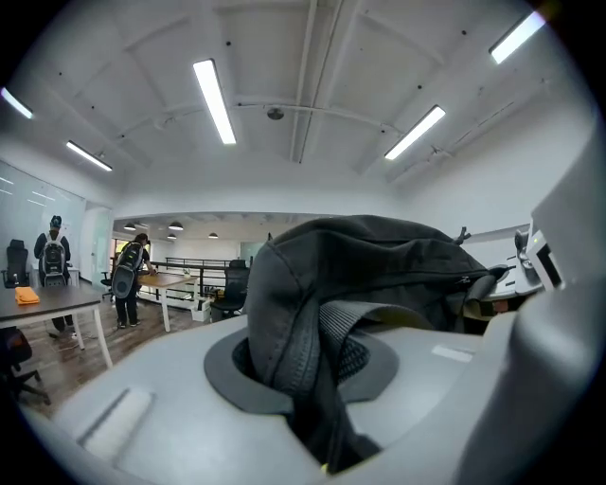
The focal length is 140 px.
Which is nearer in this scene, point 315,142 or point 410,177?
point 315,142

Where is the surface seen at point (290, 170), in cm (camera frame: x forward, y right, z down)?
(315.4, -22.5, -162.8)

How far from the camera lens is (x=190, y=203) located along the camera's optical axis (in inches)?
106.69

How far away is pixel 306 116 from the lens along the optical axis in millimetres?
2000

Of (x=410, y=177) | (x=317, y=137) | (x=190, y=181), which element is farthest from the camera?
(x=410, y=177)

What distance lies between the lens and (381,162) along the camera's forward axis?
10.084 ft

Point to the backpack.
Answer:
[322, 313]

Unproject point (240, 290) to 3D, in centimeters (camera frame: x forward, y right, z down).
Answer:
(240.7, -108.4, 90.9)

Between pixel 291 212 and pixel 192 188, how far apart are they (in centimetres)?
238.0

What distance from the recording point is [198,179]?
9.171ft

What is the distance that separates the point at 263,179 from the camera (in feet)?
9.940

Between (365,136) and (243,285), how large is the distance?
378.0 centimetres

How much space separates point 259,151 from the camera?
3040mm

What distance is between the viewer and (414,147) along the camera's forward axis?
2284mm

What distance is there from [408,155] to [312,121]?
2404 millimetres

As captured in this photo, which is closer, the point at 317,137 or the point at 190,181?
the point at 317,137

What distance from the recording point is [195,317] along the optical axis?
6.881 feet

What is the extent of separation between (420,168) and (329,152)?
2.354m
